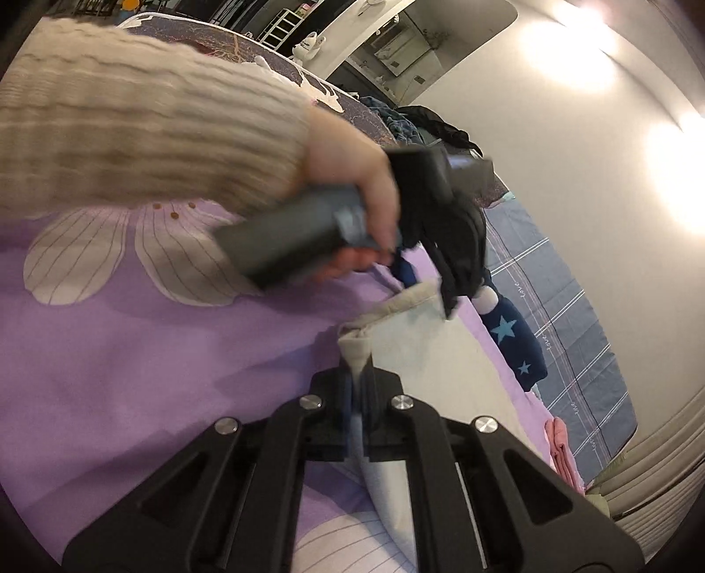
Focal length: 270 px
The surface at (156, 343) to the surface at (321, 403), how far in inches?
3.0in
The surface at (156, 343) is it farther from camera than the surface at (313, 354)?
No
Can you measure the surface at (172, 385) to the surface at (542, 190) in inches?
61.4in
